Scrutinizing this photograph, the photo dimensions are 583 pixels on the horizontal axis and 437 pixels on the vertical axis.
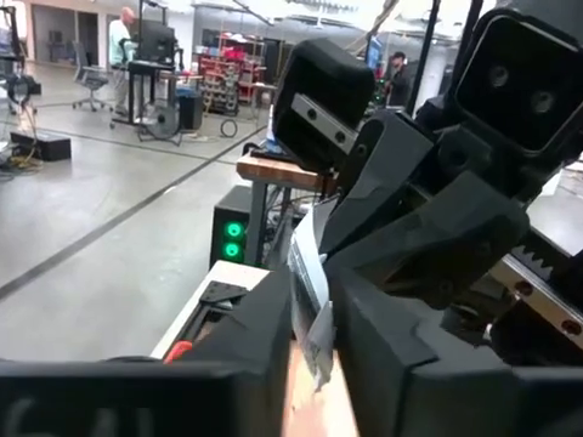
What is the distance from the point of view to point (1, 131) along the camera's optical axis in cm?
392.3

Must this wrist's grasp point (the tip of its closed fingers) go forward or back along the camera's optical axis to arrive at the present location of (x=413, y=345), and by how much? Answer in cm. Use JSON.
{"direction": "back", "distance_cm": 4.4}

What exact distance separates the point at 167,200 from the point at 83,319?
1631 millimetres

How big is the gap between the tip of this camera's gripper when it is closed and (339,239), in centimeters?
2.4

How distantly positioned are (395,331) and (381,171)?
0.296 ft

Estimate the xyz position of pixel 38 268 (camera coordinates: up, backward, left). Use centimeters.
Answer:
(-27.7, -211.0, 139.1)

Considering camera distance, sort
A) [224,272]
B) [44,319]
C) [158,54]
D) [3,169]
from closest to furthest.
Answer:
[224,272]
[44,319]
[3,169]
[158,54]

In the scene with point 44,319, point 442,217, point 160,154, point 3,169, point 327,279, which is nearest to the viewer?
point 327,279

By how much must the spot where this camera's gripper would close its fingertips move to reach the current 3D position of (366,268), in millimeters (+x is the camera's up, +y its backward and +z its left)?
(4, -16, -16)

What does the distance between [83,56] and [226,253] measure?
4774 mm

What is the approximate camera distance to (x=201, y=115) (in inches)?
223.08

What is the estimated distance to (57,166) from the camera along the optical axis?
3701 mm

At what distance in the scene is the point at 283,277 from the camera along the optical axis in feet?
0.317

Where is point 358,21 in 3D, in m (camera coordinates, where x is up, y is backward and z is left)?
(2.368, -4.738, -0.808)

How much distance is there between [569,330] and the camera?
14.5 centimetres

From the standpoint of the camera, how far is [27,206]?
9.178ft

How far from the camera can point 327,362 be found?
102 mm

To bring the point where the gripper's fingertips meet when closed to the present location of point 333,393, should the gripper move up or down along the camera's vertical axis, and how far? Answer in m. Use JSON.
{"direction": "down", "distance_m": 0.193}

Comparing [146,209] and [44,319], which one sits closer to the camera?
[44,319]

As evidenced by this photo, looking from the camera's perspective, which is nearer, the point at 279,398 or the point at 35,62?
the point at 279,398

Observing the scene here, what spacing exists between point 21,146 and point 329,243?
14.776ft

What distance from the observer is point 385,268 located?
0.428 feet

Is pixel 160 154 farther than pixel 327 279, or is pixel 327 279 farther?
pixel 160 154

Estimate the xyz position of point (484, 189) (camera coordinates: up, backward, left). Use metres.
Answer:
(0.010, -0.139, -0.068)

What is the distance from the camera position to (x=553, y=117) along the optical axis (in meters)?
0.145

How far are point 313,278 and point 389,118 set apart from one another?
3.29 inches

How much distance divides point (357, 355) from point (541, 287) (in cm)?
10.4
